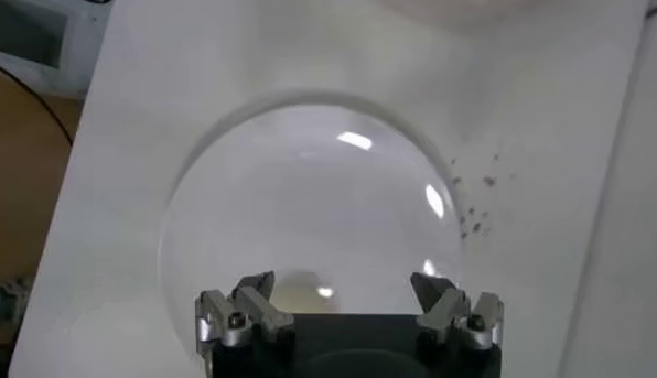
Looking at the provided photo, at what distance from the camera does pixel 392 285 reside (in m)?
0.41

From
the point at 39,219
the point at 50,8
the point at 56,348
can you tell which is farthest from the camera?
the point at 39,219

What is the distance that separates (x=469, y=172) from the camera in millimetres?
427

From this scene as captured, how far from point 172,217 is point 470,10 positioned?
402mm

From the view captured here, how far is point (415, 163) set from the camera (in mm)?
395

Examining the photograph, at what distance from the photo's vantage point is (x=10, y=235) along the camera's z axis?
3.411ft

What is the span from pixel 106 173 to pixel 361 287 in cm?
29.2

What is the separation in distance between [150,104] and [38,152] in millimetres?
942

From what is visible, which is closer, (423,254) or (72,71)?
(423,254)

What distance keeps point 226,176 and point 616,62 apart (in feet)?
1.60

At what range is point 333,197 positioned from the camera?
0.40m

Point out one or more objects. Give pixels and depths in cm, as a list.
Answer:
- baozi (297, 289): 39.3 cm

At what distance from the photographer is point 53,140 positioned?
105.3 cm

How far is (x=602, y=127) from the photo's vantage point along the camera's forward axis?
450 mm

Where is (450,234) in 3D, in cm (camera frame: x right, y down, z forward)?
(13.4, 5.0, 40.3)

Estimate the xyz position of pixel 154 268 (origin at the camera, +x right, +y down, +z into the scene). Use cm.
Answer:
(-18.0, 8.2, 37.4)

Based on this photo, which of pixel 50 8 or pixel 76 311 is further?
pixel 50 8

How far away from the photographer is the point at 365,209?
40.3 centimetres
